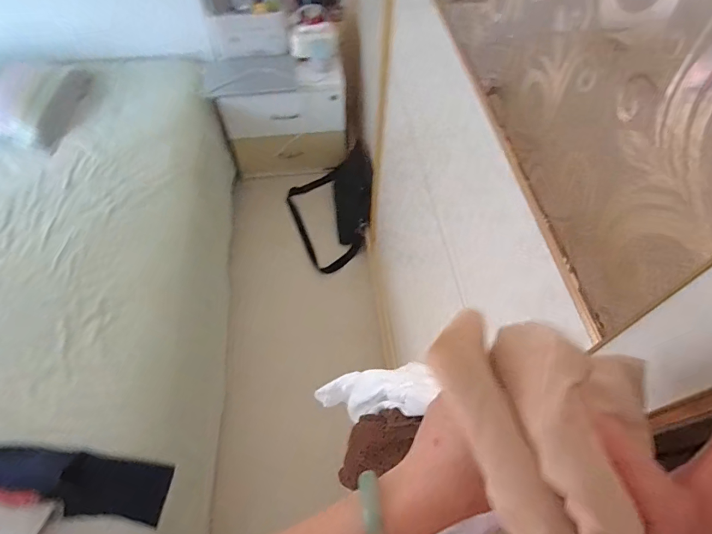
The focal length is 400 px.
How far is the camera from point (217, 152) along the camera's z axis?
1.617m

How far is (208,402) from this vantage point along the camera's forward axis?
1160mm

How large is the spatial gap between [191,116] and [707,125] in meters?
1.598

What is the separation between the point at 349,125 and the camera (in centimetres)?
194.0

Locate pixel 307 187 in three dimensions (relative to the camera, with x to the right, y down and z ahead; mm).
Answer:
(-233, -382, 1947)

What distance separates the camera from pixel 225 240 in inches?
61.33

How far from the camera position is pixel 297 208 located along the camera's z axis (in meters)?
1.886

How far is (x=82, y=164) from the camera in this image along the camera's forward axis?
53.09 inches

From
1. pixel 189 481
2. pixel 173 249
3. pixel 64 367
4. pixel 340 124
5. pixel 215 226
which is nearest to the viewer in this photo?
pixel 64 367

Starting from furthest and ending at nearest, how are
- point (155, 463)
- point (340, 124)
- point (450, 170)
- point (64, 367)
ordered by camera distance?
point (340, 124)
point (64, 367)
point (155, 463)
point (450, 170)

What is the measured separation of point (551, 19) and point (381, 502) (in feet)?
1.248

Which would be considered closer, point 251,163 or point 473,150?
point 473,150

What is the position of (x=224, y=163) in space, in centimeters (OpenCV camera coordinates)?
(-54.2, -42.6, 166.4)

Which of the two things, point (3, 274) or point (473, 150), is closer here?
point (473, 150)

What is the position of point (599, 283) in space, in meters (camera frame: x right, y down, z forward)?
(0.176, 0.012, 0.291)

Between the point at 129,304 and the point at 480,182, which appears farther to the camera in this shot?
the point at 129,304

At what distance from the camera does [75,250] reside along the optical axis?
1.132 meters

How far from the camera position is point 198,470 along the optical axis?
3.585 ft

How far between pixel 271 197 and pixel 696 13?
5.843ft

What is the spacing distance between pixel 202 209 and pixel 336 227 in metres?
0.614

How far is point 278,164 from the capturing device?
5.999 ft

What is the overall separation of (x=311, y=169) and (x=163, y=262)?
90.9 cm

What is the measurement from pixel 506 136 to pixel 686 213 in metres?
0.221
